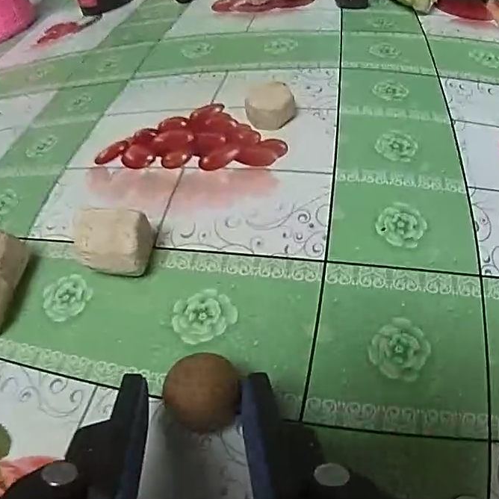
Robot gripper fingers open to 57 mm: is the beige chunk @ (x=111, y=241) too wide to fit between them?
No.
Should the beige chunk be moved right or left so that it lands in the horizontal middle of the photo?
Right.
